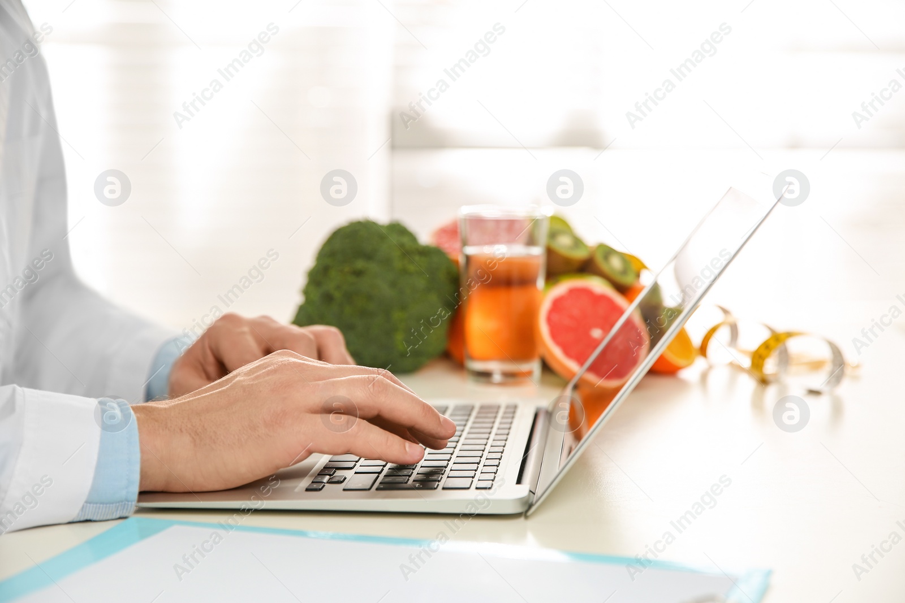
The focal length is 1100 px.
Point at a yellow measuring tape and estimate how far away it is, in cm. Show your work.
Location: (781, 354)
Edge pixels: (705, 333), (855, 367)
Size in the image = √((855 - 705)² + (367 - 333)²) = 154 px
Physical size ≈ 11.7 cm
Distance = focal length · physical size / size in the image = 1100 · 11.7 / 154 = 83.6 cm
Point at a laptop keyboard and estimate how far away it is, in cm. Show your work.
Location: (435, 464)
Edge pixels: (307, 491), (508, 435)
Size in the image = √((508 - 307)² + (491 - 435)²) = 209 px
Physical size ≈ 11.7 cm
Distance = focal length · physical size / size in the image = 1100 · 11.7 / 209 = 61.6 cm
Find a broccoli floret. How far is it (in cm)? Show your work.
Location: (381, 295)
Edge pixels: (319, 251), (444, 338)
Size in the image = √((444 - 319)² + (338 - 251)²) = 152 px
Physical size ≈ 12.1 cm
Distance = focal length · physical size / size in the image = 1100 · 12.1 / 152 = 87.6 cm
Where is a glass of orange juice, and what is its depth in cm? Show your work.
Location: (502, 289)
Edge pixels: (500, 382), (504, 207)
Size in the image = √((504 - 500)² + (382 - 207)²) = 175 px
Physical size ≈ 13.7 cm
Distance = focal length · physical size / size in the image = 1100 · 13.7 / 175 = 86.1 cm
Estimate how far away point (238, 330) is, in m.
0.723
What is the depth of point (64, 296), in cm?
83.6
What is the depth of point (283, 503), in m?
0.584
